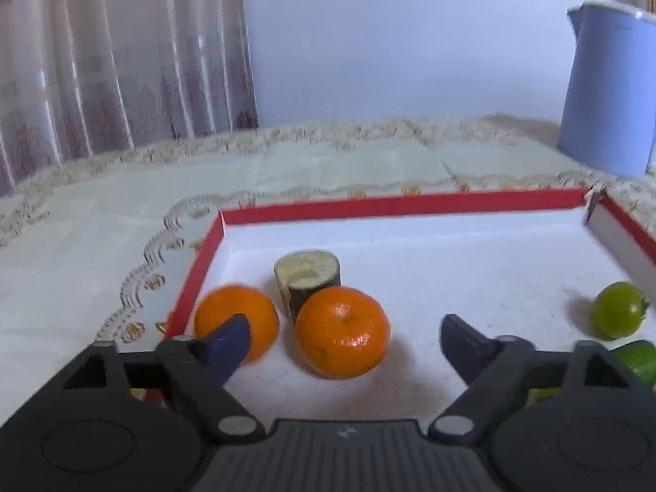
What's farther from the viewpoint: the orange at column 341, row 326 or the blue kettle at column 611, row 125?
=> blue kettle
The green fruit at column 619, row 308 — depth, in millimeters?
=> 170
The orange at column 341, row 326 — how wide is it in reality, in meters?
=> 0.042
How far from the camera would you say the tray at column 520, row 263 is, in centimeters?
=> 24.9
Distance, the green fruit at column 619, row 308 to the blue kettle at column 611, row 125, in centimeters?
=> 33.4
